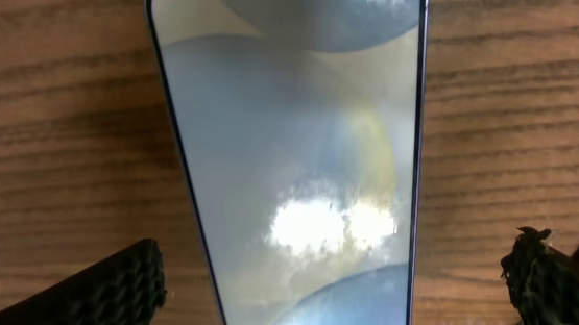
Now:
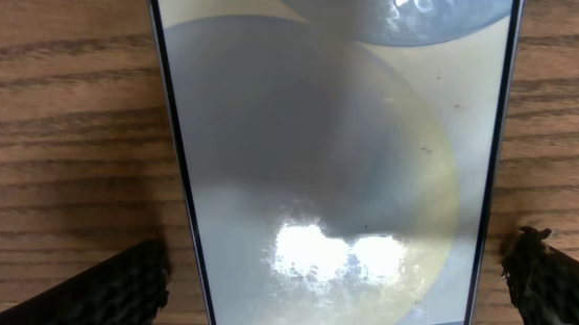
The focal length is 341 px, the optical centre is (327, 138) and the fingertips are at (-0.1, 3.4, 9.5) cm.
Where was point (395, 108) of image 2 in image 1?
[339, 101]
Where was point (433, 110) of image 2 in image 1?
[370, 99]
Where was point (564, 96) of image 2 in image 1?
[475, 83]
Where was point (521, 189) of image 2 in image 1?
[449, 157]
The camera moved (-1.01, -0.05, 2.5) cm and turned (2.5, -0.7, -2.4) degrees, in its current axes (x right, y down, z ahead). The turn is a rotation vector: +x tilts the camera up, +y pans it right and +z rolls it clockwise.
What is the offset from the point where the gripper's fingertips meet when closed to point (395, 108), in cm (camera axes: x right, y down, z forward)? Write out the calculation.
In image 1: (339, 101)
Lens distortion: small
Corrected for the turn = (339, 101) rotated by (-2.5, 0.7, 2.4) degrees = (344, 117)
Parallax in x = 344 − 395 = -51 px
Pixels from centre = 344 − 327 = 17 px
Depth = (focal length × move right − pixels from centre × move ahead) ÷ parallax = (341 × (-1.01) − 17 × 2.5) ÷ (-51) = (-344.41 − 42.5) ÷ (-51) = -386.91 ÷ (-51) = 7.6 cm
Right of the camera = (x − centre x) × depth ÷ focal length = (395 − 327) × 7.6 ÷ 341 = 1.5 cm
Down from the camera = (y − centre y) × depth ÷ focal length = (108 − 138) × 7.6 ÷ 341 = -0.7 cm
Offset = (right, down, depth) − fingertips = (1.5, -0.7, 7.6) − (-0.1, 3.4, 9.5) = (1.6, -4.1, -1.9) cm
Between the fingers? no
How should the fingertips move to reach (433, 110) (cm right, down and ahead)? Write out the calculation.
In image 1: (370, 99)
Lens distortion: small
Corrected for the turn = (370, 99) rotated by (-2.5, 0.7, 2.4) degrees = (375, 116)
Parallax in x = 375 − 433 = -58 px
Pixels from centre = 375 − 327 = 48 px
Depth = (focal length × move right − pixels from centre × move ahead) ÷ parallax = (341 × (-1.01) − 48 × 2.5) ÷ (-58) = (-344.41 − 120) ÷ (-58) = -464.41 ÷ (-58) = 8.0 cm
Right of the camera = (x − centre x) × depth ÷ focal length = (433 − 327) × 8.0 ÷ 341 = 2.5 cm
Down from the camera = (y − centre y) × depth ÷ focal length = (110 − 138) × 8.0 ÷ 341 = -0.7 cm
Offset = (right, down, depth) − fingertips = (2.5, -0.7, 8.0) − (-0.1, 3.4, 9.5) = (2.6, -4.1, -1.5) cm
Between the fingers? no
